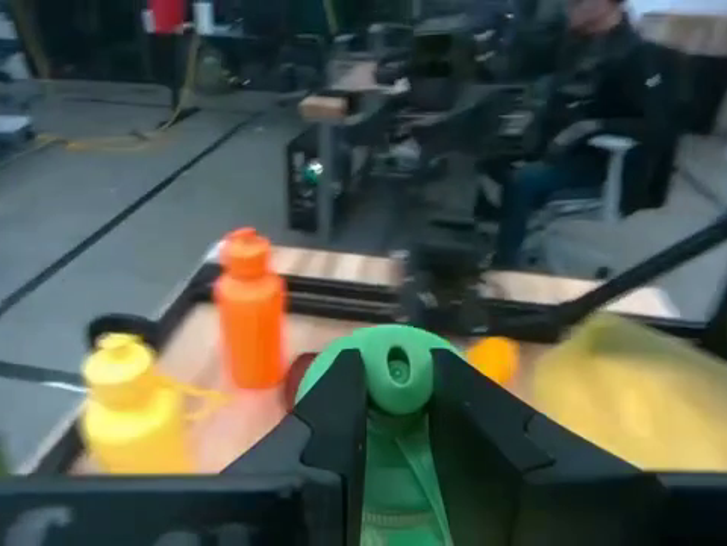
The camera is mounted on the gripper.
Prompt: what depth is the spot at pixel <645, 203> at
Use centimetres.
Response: 204.9 cm from the camera.

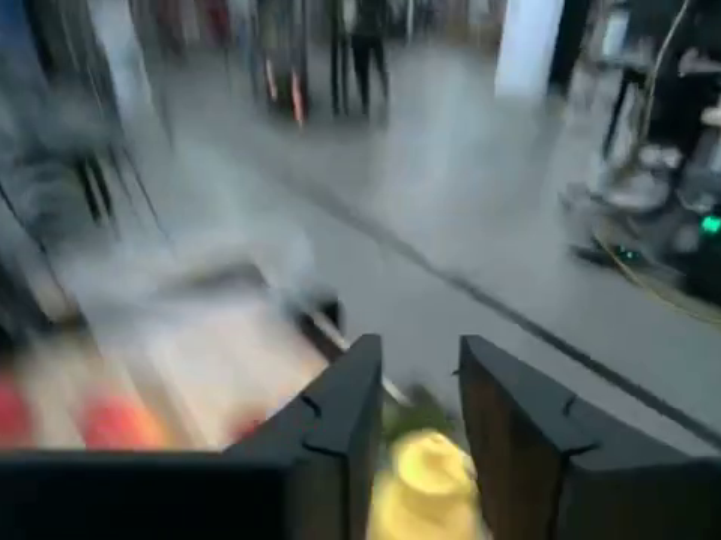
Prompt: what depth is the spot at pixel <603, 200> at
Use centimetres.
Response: 334.1 cm from the camera.

